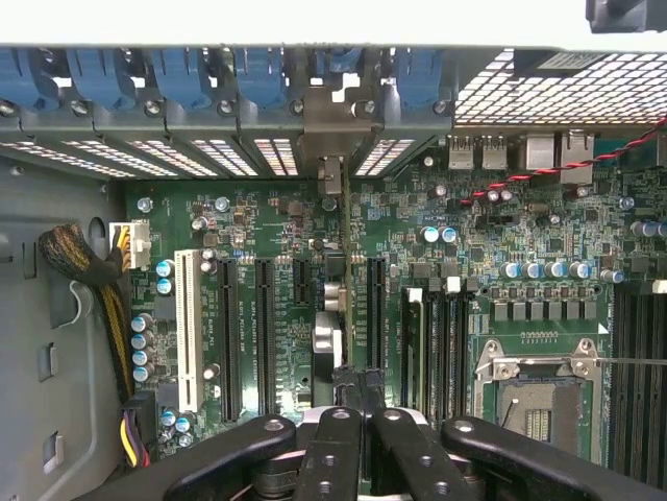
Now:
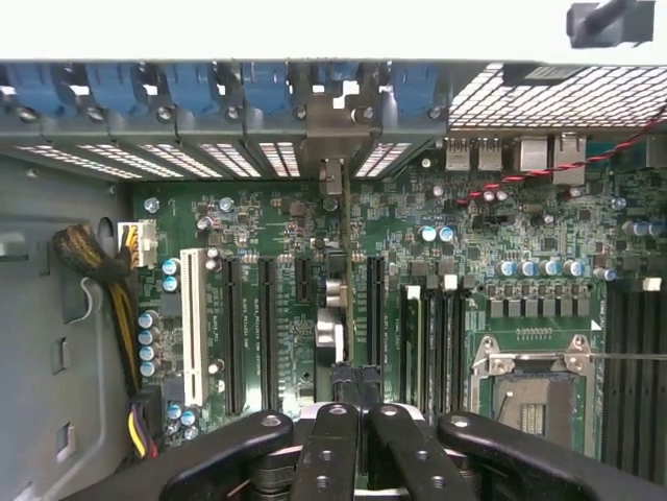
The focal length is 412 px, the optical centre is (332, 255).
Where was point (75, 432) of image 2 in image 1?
[63, 442]
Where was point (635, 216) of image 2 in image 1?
[643, 216]
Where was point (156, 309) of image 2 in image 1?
[150, 312]
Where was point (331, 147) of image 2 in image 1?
[330, 144]
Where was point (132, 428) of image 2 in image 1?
[124, 436]
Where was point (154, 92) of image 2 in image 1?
[142, 84]
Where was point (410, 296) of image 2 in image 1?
[411, 299]
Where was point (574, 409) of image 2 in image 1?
[581, 415]
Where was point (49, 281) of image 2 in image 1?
[35, 284]
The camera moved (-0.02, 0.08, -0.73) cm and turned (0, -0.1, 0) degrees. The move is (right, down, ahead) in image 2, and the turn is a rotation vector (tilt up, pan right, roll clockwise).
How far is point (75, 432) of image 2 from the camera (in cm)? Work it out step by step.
Match in image 1: (63, 442)
Lens distortion: small
Without the rotation = (63, 442) rotated by (0, 0.1, 0) degrees = (64, 442)
Parallax in x = 64 - 75 = -11 px
Pixels from centre = 64 - 332 = -268 px
Depth = (focal length * move right - pixels from centre * move ahead) / parallax = (412 * (-0.02) - (-268) * (-0.73)) / (-11) = (-8.24 - 195.64) / (-11) = -203.88 / (-11) = 18.5 cm
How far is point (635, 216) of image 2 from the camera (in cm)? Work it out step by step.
Match in image 1: (643, 216)
Lens distortion: small
Without the rotation = (643, 216) rotated by (0, 0.1, 0) degrees = (644, 216)
Parallax in x = 644 - 635 = 9 px, too small to triangulate
Estimated depth ~ 24.2 cm
